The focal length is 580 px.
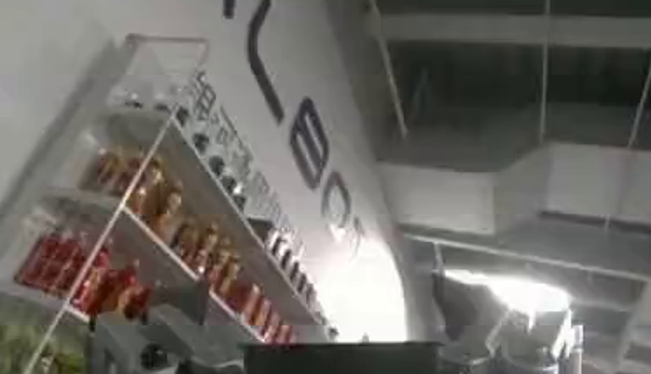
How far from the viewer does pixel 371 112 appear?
505.1 centimetres

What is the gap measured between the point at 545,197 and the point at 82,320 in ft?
15.651

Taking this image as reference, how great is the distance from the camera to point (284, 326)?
3333 millimetres

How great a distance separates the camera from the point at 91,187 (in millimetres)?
1882

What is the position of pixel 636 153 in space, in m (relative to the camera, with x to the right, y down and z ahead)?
(2.360, -0.256, 4.469)

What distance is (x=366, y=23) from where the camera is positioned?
15.127ft

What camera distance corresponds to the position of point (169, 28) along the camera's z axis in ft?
7.927

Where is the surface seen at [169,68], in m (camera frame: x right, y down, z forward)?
(-0.595, -0.451, 2.152)

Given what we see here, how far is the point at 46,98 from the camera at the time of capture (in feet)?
6.124

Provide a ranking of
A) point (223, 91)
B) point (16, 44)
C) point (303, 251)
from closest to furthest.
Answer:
point (16, 44)
point (223, 91)
point (303, 251)

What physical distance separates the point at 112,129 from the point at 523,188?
4.144 m

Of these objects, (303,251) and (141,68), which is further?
(303,251)

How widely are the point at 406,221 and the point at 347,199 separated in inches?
63.42

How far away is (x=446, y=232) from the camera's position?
615.5cm

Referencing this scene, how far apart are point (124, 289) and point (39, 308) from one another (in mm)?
298

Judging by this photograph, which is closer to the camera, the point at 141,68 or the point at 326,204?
the point at 141,68

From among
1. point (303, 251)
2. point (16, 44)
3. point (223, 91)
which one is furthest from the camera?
point (303, 251)

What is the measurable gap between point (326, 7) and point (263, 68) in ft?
3.139

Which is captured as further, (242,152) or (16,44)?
(242,152)

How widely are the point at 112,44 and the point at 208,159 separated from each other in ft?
1.896

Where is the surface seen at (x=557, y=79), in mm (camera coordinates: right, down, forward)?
(1875, -876, 4703)

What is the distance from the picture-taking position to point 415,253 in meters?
7.100

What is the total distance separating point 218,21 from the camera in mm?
2745
